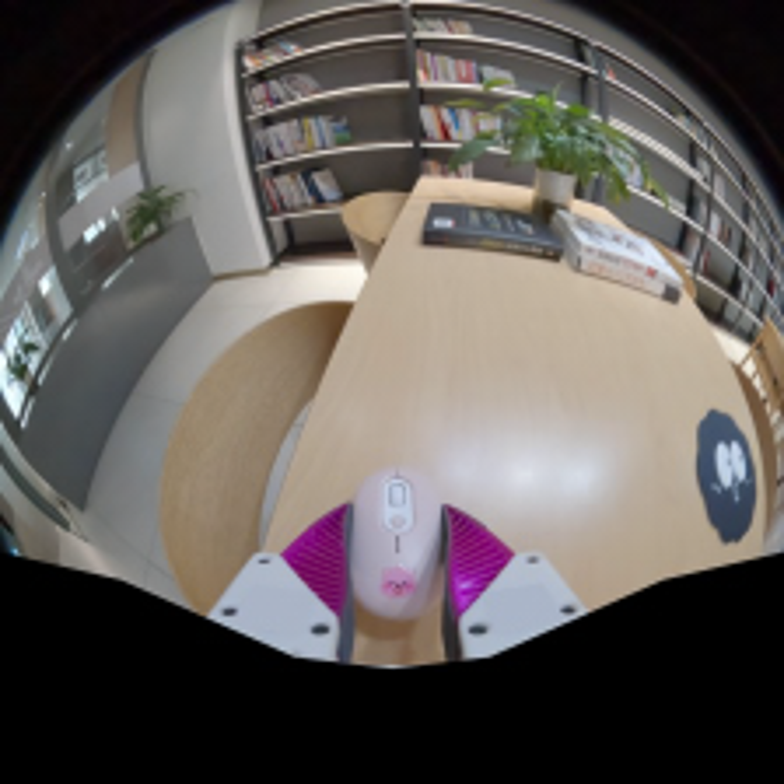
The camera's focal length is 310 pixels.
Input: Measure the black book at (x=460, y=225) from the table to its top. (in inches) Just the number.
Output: 1.2
